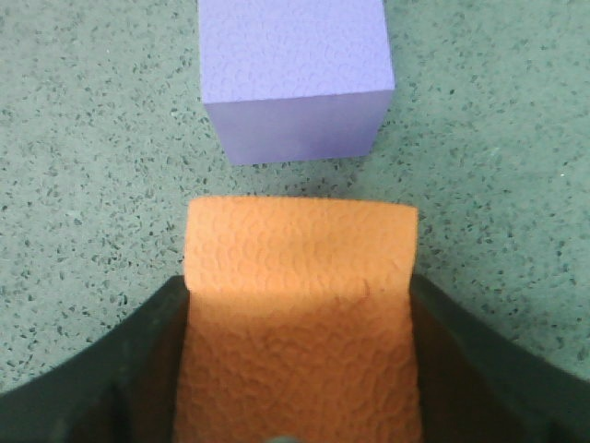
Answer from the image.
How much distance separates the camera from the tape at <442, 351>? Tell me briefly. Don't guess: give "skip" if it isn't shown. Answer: skip
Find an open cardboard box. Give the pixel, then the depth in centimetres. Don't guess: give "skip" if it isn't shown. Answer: skip
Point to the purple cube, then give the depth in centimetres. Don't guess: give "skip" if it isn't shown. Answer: <289, 78>, 14.1 cm
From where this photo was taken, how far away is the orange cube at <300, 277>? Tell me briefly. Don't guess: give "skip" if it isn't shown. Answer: 10.6 cm or so.
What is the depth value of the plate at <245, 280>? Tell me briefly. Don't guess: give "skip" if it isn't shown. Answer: skip
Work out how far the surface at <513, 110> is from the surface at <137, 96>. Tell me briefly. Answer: Roughly 16.8 cm in a straight line.
